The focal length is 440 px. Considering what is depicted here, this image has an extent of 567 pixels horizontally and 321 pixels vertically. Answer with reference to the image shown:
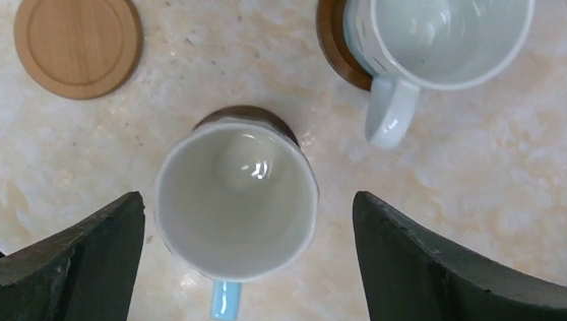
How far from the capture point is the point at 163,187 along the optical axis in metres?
0.215

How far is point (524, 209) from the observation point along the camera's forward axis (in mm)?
360

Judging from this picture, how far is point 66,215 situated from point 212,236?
0.153 metres

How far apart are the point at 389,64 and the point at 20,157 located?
0.900 ft

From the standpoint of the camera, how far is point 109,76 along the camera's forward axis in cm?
30.8

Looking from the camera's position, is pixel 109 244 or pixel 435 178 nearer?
pixel 109 244

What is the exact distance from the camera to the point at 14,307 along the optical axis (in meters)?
0.067

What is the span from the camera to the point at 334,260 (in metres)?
0.356

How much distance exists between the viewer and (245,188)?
32.9 centimetres

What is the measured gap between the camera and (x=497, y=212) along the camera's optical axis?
358 mm

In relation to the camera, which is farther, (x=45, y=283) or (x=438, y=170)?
(x=438, y=170)

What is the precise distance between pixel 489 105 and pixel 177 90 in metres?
0.237

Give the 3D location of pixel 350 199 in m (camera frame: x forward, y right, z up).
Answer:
(0.347, 0.051, -0.030)

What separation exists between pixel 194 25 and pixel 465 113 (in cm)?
21.5

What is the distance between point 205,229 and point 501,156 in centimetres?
24.0

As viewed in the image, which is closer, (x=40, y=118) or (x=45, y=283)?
(x=45, y=283)

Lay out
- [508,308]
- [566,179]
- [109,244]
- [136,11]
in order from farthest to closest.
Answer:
[566,179], [136,11], [109,244], [508,308]

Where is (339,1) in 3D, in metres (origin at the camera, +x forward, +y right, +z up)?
(0.308, 0.040, 0.113)

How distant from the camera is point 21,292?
70 mm

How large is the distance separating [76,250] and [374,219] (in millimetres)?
77

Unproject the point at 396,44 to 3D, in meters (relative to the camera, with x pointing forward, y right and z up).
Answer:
(0.325, 0.083, 0.086)

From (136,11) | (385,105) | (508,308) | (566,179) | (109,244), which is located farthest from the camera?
(566,179)

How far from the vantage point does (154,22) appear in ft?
1.019
